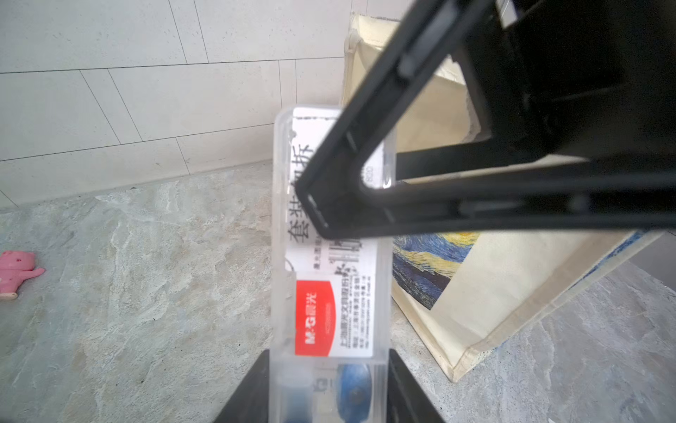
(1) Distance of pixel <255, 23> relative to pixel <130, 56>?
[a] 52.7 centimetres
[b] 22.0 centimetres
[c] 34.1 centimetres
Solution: [b]
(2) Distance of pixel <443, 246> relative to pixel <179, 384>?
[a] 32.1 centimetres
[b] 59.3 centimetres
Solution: [a]
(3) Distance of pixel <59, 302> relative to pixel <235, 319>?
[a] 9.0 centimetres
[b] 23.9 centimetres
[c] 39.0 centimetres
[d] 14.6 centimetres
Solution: [b]
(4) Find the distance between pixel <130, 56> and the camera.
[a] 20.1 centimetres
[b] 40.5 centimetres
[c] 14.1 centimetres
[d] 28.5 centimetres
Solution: [b]
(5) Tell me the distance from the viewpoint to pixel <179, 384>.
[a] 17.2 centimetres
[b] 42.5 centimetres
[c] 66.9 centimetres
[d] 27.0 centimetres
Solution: [d]
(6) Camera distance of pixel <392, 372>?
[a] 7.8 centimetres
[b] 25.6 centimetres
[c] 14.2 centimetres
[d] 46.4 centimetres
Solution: [a]
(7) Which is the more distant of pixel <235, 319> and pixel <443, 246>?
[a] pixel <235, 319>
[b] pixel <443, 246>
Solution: [a]
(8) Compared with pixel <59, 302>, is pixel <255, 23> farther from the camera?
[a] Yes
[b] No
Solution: [a]
